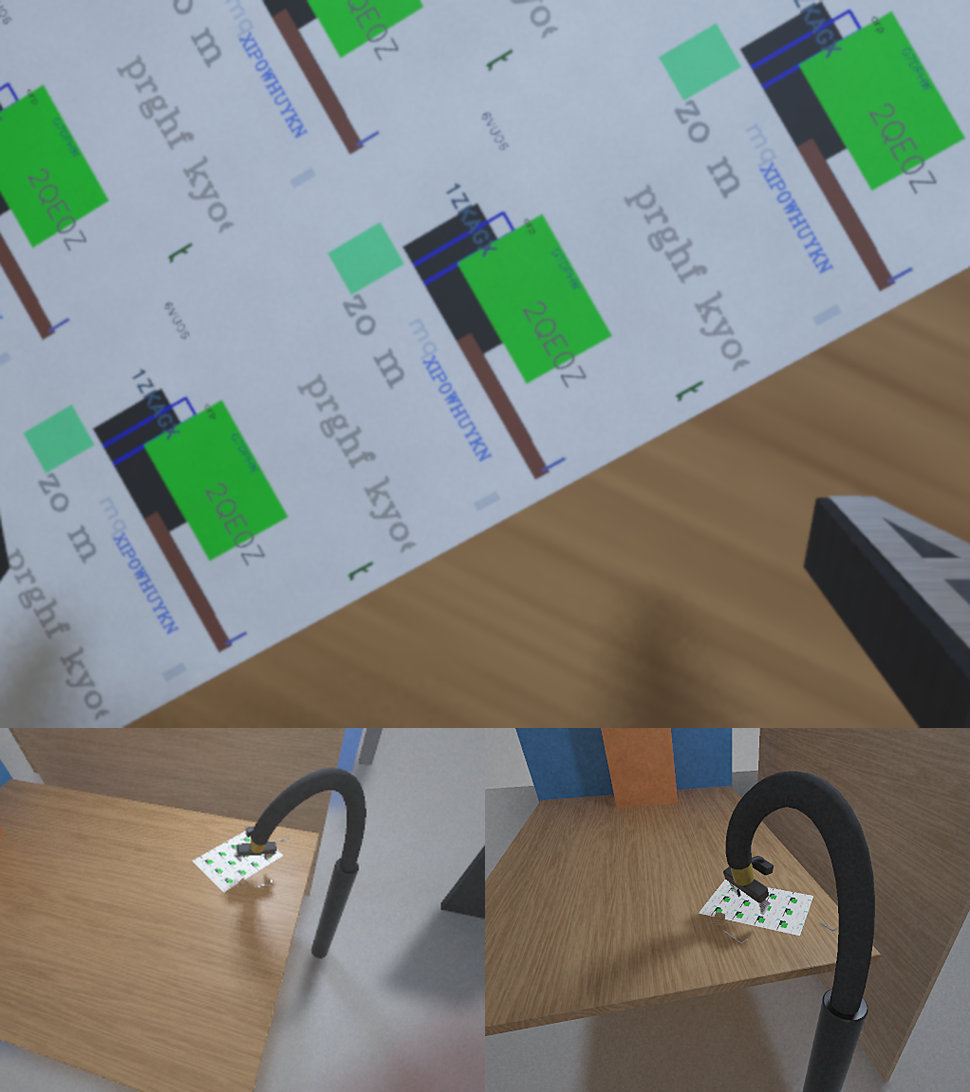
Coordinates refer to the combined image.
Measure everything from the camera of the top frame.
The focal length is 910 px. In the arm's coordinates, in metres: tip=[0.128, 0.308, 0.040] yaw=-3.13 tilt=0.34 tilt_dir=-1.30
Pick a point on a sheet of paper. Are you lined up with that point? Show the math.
Sheet of paper: at (312, 280)
Spot straight below the gripper: (433, 459)
Offset right in the picture: about -0.021 m
Offset up in the picture: about 0.031 m
Picture right, in the arm's axes = (cos(yaw), sin(yaw)) = (cos(-3.13), sin(-3.13)) = (-1.000, -0.012)
Picture up, in the arm's axes = (-sin(yaw), cos(yaw)) = (0.012, -1.000)
Move = offset right * picture right + offset up * picture up = -0.021 * (-1.000, -0.012) + 0.031 * (0.012, -1.000) = (0.021, -0.031) m
Target = tip + move = (0.128, 0.308) + (0.021, -0.031) = (0.149, 0.277) m
Length of the move = sqrt(0.021^2 + (-0.031)^2) = 0.037 m
Lined up (within 0.02 m)? 0.037 >= 0.02, so no
